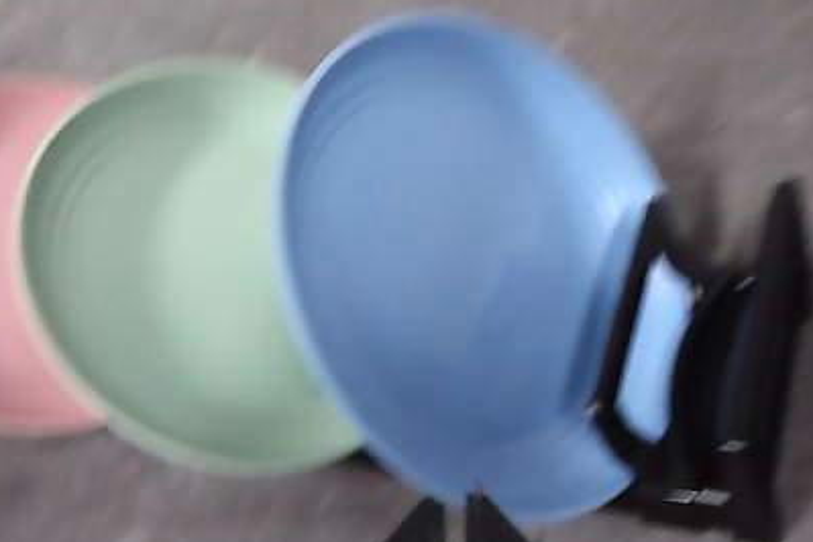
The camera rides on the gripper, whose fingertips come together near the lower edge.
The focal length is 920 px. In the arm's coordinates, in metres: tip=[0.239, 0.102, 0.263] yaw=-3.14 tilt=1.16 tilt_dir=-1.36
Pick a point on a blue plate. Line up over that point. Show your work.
Blue plate: pixel (465, 261)
Spot straight below the gripper: below the picture
Error right in the picture ≈ -0.059 m
Error up in the picture ≈ 0.205 m
Picture right, in the arm's axes = (cos(yaw), sin(yaw)) = (cos(-3.14), sin(-3.14)) = (-1.000, -0.002)
Picture up, in the arm's axes = (-sin(yaw), cos(yaw)) = (0.002, -1.000)
Move = error right × picture right + error up × picture up = -0.059 × (-1.000, -0.002) + 0.205 × (0.002, -1.000) = (0.059, -0.205) m
Goal = tip + move = (0.239, 0.102) + (0.059, -0.205) = (0.298, -0.103) m
Length of the move = √(0.059² + (-0.205)²) = 0.213 m
Lined up already (within 0.02 m)? 0.213 ≥ 0.02, so no
